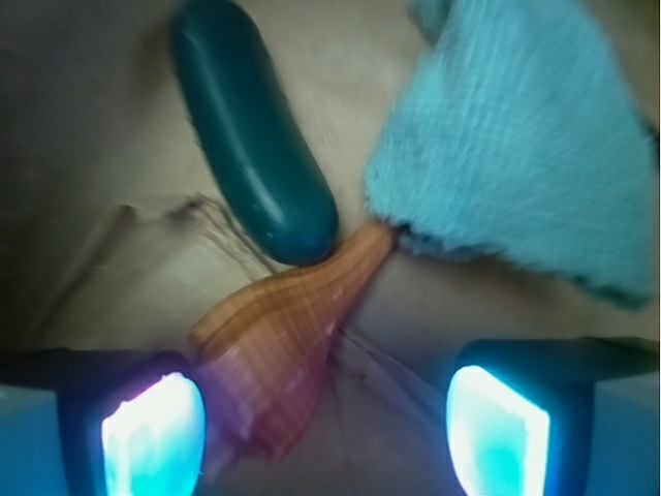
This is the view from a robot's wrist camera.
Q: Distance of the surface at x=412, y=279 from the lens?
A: 9.3 cm
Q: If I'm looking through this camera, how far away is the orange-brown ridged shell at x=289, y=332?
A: 7.2 cm
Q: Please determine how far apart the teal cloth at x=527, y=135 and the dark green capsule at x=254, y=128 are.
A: 5.7 cm
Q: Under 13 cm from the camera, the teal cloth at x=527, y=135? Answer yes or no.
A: yes
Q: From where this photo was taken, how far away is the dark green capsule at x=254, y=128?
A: 8.0 cm
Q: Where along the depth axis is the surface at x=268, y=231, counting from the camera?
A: 7.9 cm
